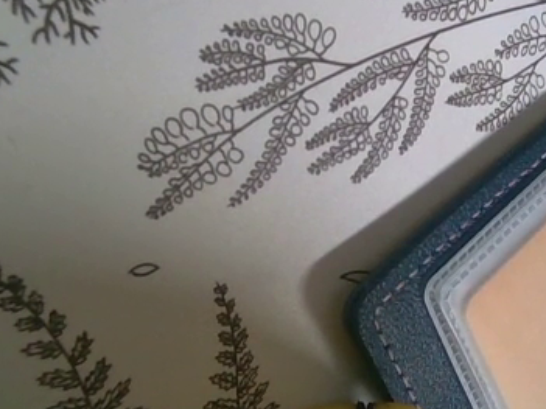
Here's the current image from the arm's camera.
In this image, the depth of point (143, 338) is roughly 7.7 centimetres.
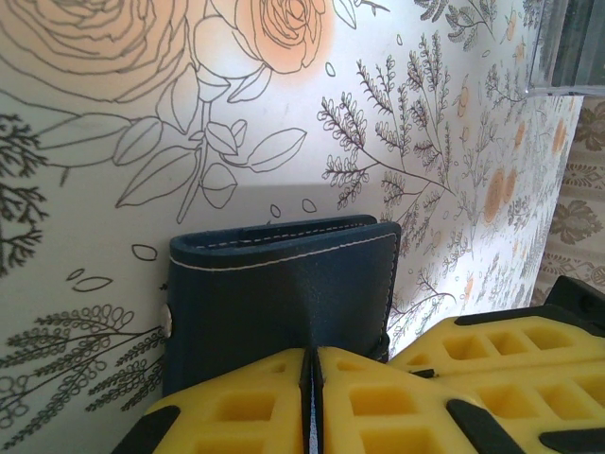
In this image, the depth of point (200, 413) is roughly 6.0 centimetres.
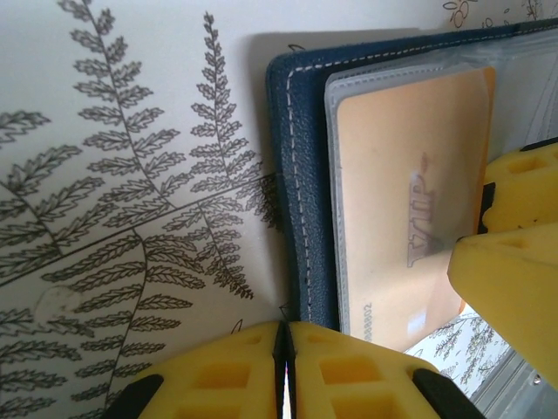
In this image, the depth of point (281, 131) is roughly 6.8 centimetres.
